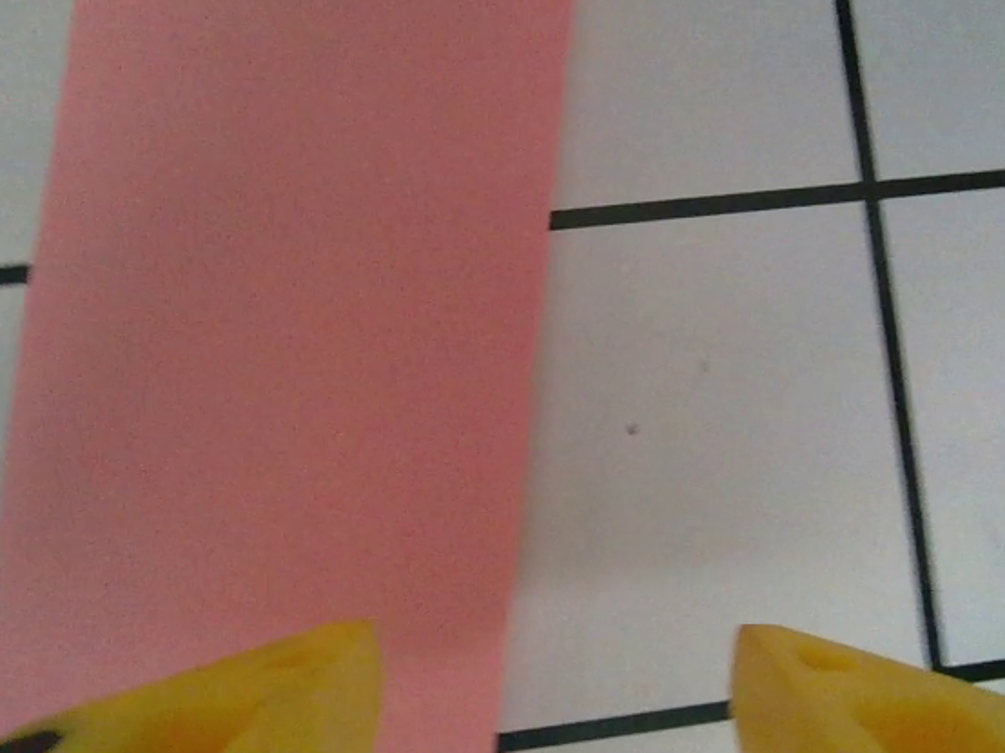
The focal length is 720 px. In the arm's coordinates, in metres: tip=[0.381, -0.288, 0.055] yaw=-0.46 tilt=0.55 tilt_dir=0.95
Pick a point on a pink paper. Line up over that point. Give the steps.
Pink paper: at (294, 320)
Going straight down, the gripper lands at: (528, 591)
Offset right in the image ≈ -0.045 m
Offset up in the image ≈ 0.052 m
Image right, in the arm's axes = (cos(yaw), sin(yaw)) = (cos(-0.46), sin(-0.46)) = (0.896, -0.444)
Image up, in the arm's axes = (-sin(yaw), cos(yaw)) = (0.444, 0.896)
Move = offset right × image right + offset up × image up = -0.045 × (0.896, -0.444) + 0.052 × (0.444, 0.896) = (-0.017, 0.067) m
New position = tip + move = (0.381, -0.288) + (-0.017, 0.067) = (0.364, -0.221) m
Length of the move = √((-0.017)² + 0.067²) = 0.069 m
Lined up before moving (within 0.02 m)? 0.069 ≥ 0.02, so no
